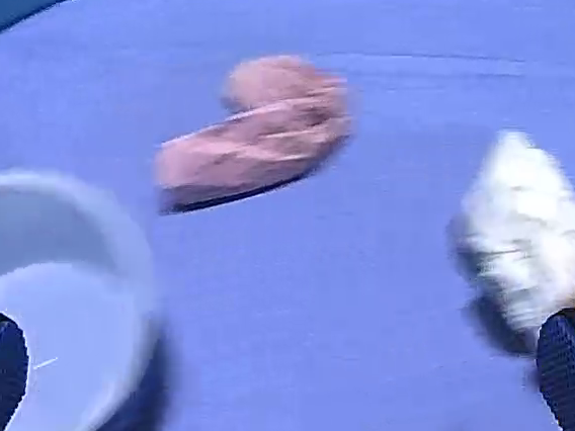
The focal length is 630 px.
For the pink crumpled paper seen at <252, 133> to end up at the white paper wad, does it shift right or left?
right
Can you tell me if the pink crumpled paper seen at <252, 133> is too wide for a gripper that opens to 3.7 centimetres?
Yes.
